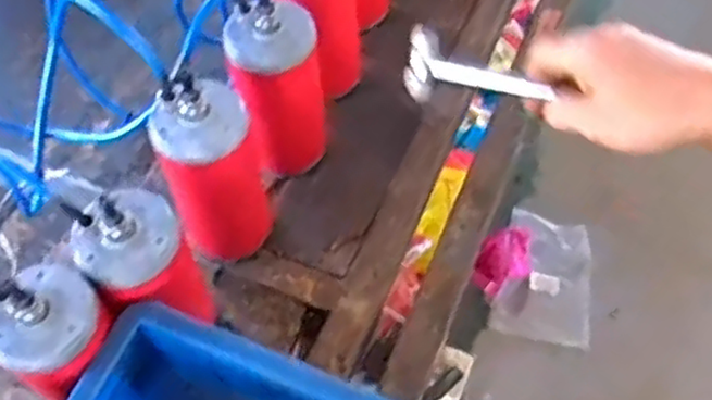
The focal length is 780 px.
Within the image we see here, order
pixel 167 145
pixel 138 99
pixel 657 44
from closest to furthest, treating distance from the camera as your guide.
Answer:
pixel 657 44 → pixel 167 145 → pixel 138 99

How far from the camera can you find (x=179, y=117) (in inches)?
22.84

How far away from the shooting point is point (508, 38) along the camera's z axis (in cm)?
157.0

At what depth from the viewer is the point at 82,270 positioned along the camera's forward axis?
52.1 centimetres

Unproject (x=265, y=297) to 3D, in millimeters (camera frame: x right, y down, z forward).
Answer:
(-82, 88, 696)

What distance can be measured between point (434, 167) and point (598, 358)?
2.843 feet

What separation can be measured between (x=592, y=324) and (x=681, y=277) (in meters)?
0.182

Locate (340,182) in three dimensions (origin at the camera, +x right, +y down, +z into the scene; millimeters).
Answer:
(-15, -17, 756)

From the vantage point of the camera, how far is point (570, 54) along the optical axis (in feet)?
1.687

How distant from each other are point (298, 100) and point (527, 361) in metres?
0.921

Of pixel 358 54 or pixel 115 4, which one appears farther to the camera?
pixel 115 4

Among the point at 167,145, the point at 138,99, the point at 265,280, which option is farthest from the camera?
the point at 138,99

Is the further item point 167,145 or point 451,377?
point 451,377

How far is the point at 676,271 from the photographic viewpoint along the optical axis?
146.5 cm

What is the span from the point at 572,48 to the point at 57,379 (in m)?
0.415

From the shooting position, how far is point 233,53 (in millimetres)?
632

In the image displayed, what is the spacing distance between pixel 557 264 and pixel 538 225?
84mm

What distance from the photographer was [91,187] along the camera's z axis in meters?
0.760

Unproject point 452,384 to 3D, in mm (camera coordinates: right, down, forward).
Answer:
(93, 178, 746)

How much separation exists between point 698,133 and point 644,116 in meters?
0.033

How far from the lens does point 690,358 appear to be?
4.788ft

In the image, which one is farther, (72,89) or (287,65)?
(72,89)

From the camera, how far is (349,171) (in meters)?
0.763
